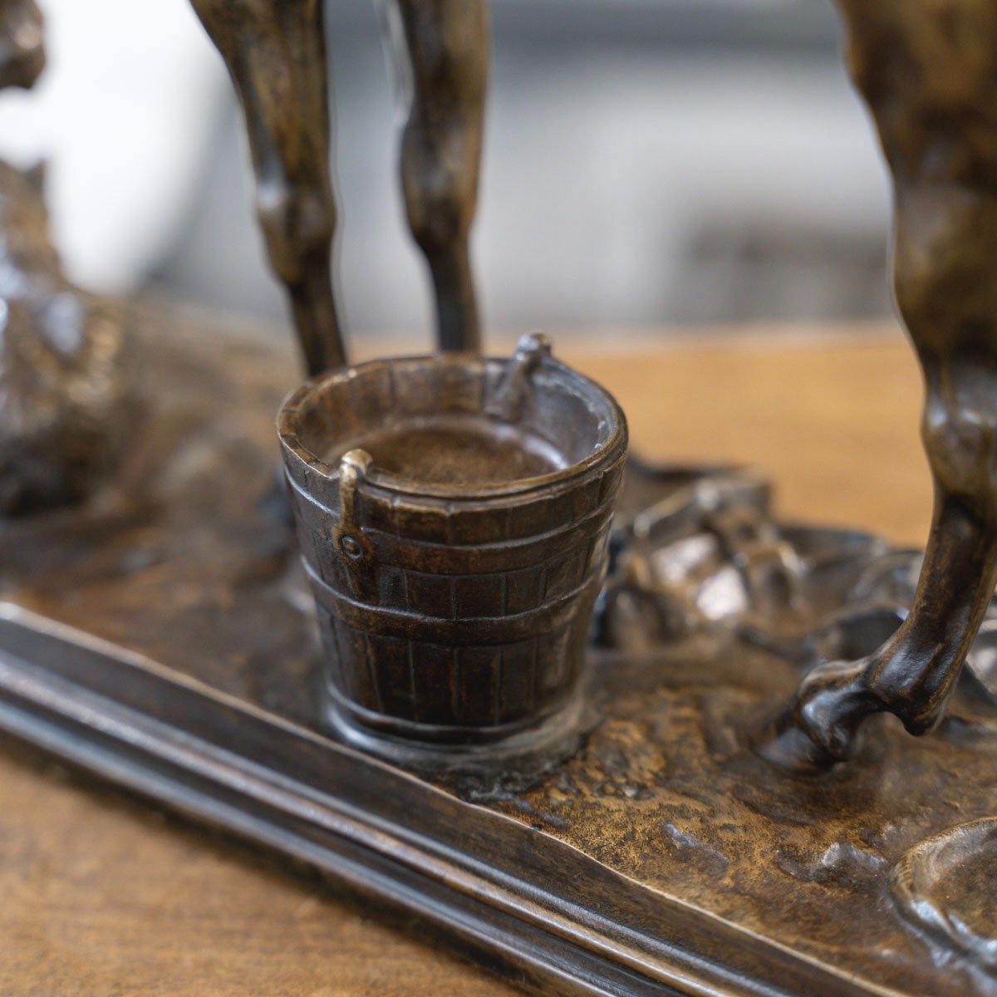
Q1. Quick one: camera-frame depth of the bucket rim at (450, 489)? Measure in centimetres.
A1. 23.6 cm

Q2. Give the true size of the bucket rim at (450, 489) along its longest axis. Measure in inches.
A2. 1.8 in

